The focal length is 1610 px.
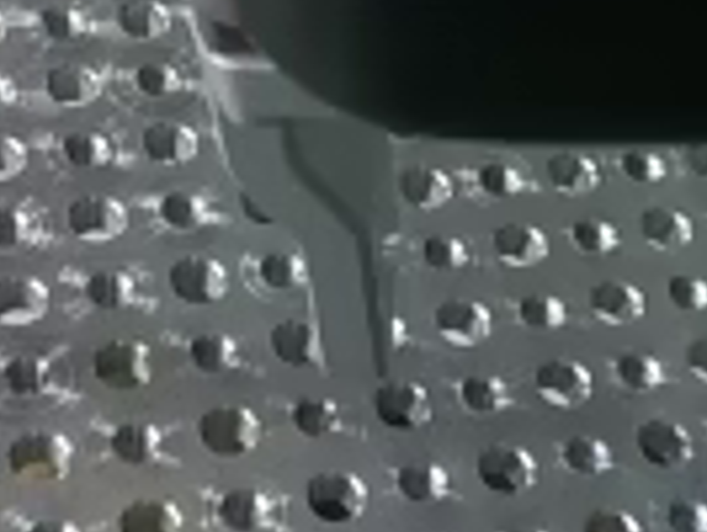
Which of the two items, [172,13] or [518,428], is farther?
[172,13]

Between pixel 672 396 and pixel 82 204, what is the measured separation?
0.342ft

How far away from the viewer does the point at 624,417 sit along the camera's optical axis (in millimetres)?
267

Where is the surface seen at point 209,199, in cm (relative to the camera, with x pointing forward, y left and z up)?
(28.0, 2.4, 1.1)

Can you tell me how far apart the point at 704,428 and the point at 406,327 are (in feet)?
0.174

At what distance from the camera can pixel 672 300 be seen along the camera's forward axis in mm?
281

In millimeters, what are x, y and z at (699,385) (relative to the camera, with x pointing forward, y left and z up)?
(272, -59, -21)

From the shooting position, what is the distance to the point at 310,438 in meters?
0.259

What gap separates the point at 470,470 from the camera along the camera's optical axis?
0.259 m

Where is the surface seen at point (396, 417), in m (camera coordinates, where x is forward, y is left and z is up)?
(0.270, -0.007, -0.025)

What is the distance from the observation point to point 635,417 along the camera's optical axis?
26.8 cm

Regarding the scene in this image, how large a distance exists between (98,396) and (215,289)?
0.027 metres

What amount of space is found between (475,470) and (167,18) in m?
0.103

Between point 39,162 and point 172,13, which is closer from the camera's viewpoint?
point 39,162

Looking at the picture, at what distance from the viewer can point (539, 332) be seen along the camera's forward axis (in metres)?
0.274

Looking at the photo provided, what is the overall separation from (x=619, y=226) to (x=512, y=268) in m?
0.023

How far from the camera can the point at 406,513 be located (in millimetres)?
254

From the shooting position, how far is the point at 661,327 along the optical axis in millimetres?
278

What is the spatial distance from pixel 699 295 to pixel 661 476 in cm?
3.9

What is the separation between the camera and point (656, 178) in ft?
0.971
